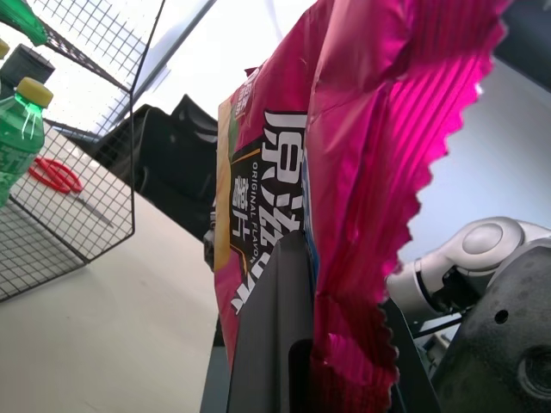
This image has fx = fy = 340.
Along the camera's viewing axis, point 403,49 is 5.9 cm out.
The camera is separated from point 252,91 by 13.0 cm.
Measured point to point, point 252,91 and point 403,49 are 7.9 cm apart.
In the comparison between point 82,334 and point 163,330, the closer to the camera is point 82,334.
